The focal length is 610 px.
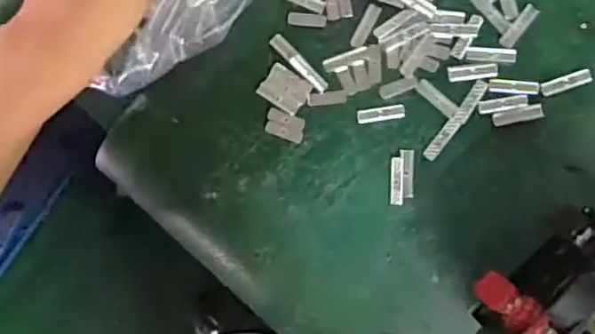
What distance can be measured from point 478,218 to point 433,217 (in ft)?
0.090

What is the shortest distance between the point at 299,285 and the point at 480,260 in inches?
4.55

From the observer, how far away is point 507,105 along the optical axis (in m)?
0.387

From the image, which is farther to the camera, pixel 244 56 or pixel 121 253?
pixel 121 253

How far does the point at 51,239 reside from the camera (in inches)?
45.80

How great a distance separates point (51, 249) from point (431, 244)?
95.3cm

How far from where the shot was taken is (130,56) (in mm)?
380

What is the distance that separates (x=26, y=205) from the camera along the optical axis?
92.6 cm

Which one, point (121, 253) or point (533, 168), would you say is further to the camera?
point (121, 253)

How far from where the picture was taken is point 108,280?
45.86 inches

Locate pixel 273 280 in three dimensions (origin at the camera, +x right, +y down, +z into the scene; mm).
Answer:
(-15, 73, 397)

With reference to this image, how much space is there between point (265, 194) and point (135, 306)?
85.1 cm

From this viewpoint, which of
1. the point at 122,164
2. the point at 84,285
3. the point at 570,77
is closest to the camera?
the point at 570,77

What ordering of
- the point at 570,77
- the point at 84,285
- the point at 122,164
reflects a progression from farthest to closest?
the point at 84,285 > the point at 122,164 > the point at 570,77

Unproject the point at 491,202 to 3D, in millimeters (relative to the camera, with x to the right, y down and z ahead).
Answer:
(122, 23, 385)

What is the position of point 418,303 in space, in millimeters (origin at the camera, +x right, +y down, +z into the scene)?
(77, 87, 389)

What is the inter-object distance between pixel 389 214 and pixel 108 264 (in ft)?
2.935

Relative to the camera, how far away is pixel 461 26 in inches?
15.55

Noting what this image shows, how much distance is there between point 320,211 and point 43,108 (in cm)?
17.8

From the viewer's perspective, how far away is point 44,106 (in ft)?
1.138

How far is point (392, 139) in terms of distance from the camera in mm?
397

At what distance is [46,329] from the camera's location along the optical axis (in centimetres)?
113.8
